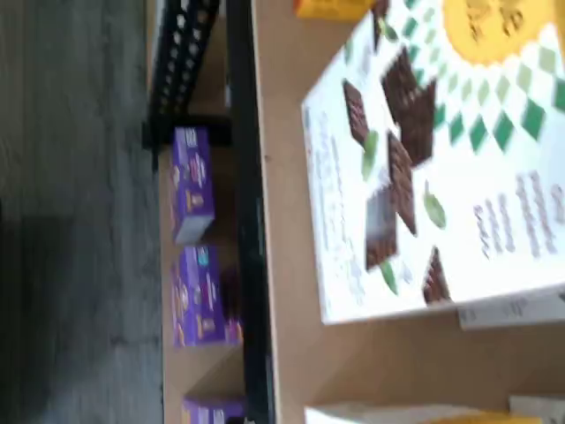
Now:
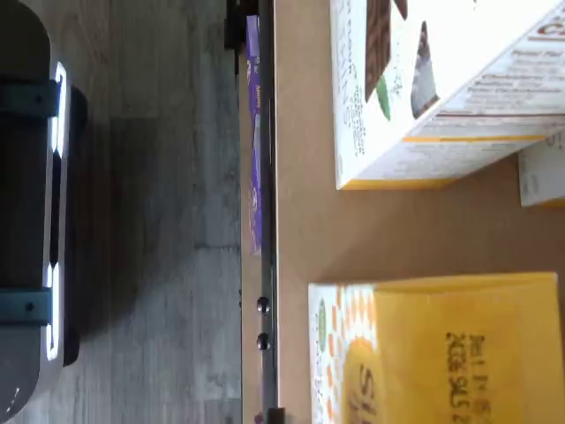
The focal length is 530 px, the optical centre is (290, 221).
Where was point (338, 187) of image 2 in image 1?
[325, 321]
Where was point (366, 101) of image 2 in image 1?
[367, 270]
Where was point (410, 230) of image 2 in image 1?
[381, 353]
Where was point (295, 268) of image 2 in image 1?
[296, 393]
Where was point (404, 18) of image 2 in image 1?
[414, 235]
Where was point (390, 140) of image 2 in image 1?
[397, 308]
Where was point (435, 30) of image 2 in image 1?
[445, 256]
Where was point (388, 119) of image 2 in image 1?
[396, 294]
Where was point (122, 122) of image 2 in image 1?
[35, 218]
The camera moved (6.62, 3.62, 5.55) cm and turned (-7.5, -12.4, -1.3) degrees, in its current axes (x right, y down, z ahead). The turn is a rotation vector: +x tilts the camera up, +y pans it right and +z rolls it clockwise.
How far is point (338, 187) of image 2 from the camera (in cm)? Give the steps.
Same point in image 1: (325, 321)
Lens distortion: small
Corrected for the turn = (325, 321) rotated by (7.5, 12.4, 1.3) degrees = (441, 255)
Parallax in x = 441 - 338 = 103 px
Pixels from centre = 441 - 290 = 151 px
Depth = (focal length × move right - pixels from centre × move ahead) / parallax = (530 × 6.62 - 151 × 5.55) / 103 = (3508.6 - 838.05) / 103 = 2670.55 / 103 = 25.9 cm
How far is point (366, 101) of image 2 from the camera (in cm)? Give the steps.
Same point in image 1: (367, 270)
Lens distortion: small
Corrected for the turn = (367, 270) rotated by (7.5, 12.4, 1.3) degrees = (489, 204)
Parallax in x = 489 - 366 = 123 px
Pixels from centre = 489 - 290 = 199 px
Depth = (focal length × move right - pixels from centre × move ahead) / parallax = (530 × 6.62 - 199 × 5.55) / 123 = (3508.6 - 1104.45) / 123 = 2404.15 / 123 = 19.5 cm
